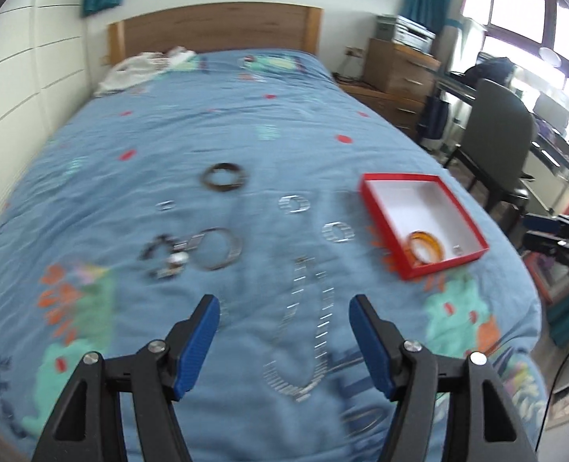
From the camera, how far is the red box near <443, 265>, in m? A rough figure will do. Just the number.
0.32
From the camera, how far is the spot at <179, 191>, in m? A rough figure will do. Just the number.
0.39
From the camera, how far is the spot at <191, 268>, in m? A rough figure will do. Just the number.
0.31
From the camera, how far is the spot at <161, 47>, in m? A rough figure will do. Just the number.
1.18
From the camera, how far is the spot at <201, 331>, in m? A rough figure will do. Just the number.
0.09
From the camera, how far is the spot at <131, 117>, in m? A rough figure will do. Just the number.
0.64
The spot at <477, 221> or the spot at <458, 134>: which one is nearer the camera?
spot at <477, 221>
